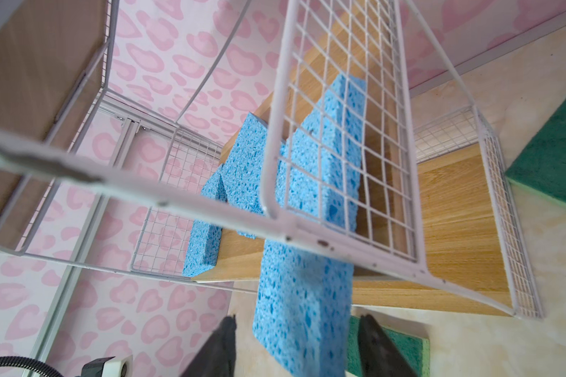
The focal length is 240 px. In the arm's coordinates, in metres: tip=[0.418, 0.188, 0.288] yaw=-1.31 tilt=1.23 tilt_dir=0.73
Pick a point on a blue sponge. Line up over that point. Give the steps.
Blue sponge: pixel (301, 325)
Going straight down, the gripper lands at: (298, 329)
Error right in the image ≈ 0.002 m
Error up in the image ≈ 0.001 m
Image right, in the arm's axes = (cos(yaw), sin(yaw)) = (cos(-1.31), sin(-1.31)) = (0.258, -0.966)
Image up, in the arm's axes = (-sin(yaw), cos(yaw)) = (0.966, 0.258)
Move = error right × image right + error up × image up = 0.002 × (0.258, -0.966) + 0.001 × (0.966, 0.258) = (0.001, -0.002) m
New position = tip + move = (0.418, 0.188) + (0.001, -0.002) = (0.419, 0.186) m
Distance to move = √(0.001² + (-0.002)²) = 0.002 m
Lined up before the move (within 0.02 m)? 0.002 < 0.02, so yes
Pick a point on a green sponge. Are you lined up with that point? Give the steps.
Green sponge: pixel (413, 346)
Going straight down, the gripper lands at: (298, 329)
Error right in the image ≈ -0.093 m (measured in the arm's xy plane; from this camera angle, the point appears right of the landing spot)
Error up in the image ≈ -0.005 m
Image right, in the arm's axes = (cos(yaw), sin(yaw)) = (cos(-1.31), sin(-1.31)) = (0.258, -0.966)
Image up, in the arm's axes = (-sin(yaw), cos(yaw)) = (0.966, 0.258)
Move = error right × image right + error up × image up = -0.093 × (0.258, -0.966) + (-0.005) × (0.966, 0.258) = (-0.029, 0.089) m
New position = tip + move = (0.418, 0.188) + (-0.029, 0.089) = (0.389, 0.277) m
Distance to move = √((-0.029)² + 0.089²) = 0.094 m
Lined up (within 0.02 m)? 0.094 ≥ 0.02, so no
